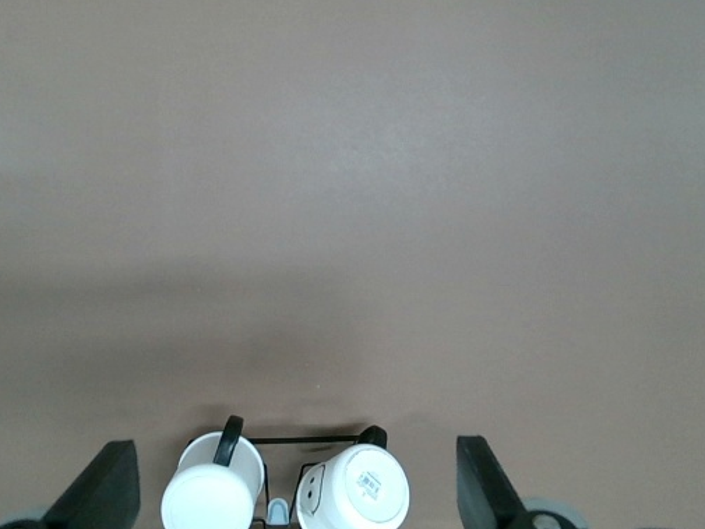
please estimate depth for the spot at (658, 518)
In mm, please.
Roughly 723 millimetres.
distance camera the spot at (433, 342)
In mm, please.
Roughly 664 millimetres.
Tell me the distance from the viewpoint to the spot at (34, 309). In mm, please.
Roughly 617 millimetres.
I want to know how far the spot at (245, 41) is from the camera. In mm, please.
Roughly 597 millimetres.
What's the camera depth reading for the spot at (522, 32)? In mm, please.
Roughly 621 millimetres.
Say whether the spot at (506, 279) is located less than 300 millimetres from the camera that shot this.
No.
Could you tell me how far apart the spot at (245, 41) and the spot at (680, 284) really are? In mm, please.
Roughly 601 millimetres.
